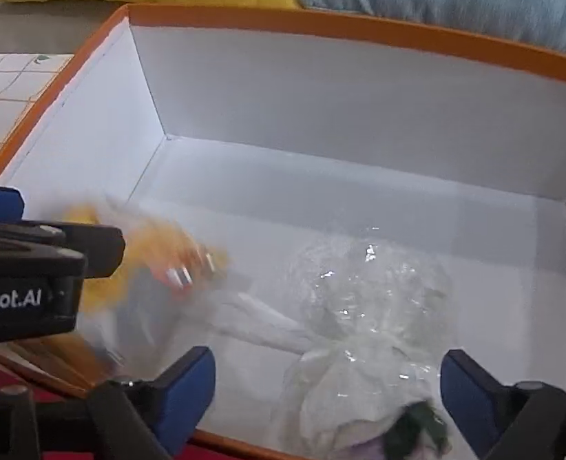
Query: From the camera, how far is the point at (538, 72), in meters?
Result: 0.237 m.
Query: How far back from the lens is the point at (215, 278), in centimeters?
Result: 29.6 cm.
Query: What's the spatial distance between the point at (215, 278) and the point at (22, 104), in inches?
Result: 10.8 in.
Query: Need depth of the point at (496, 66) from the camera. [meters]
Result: 0.244 m.
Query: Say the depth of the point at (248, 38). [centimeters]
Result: 27.9 cm.
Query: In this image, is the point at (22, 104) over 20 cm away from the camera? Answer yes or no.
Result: Yes.
